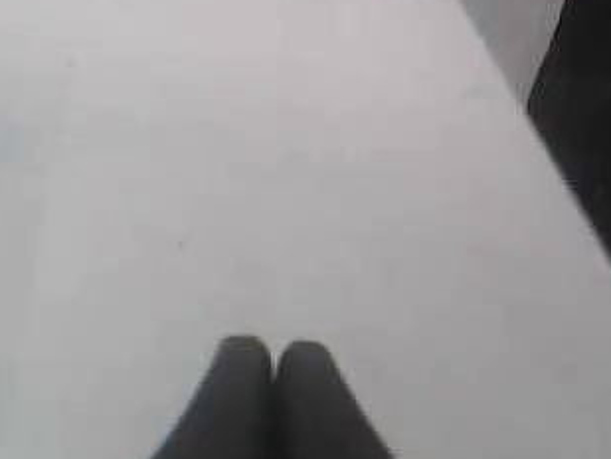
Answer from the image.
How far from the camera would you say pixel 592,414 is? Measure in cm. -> Roughly 39.8 cm.
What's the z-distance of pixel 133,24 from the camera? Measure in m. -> It's roughly 0.630 m from the lens.
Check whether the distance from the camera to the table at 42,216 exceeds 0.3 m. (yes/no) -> yes
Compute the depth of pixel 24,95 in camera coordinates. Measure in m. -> The camera is 0.531 m from pixel 24,95.
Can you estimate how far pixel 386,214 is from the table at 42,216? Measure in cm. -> 16.8 cm or so.
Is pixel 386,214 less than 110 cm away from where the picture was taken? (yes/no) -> yes
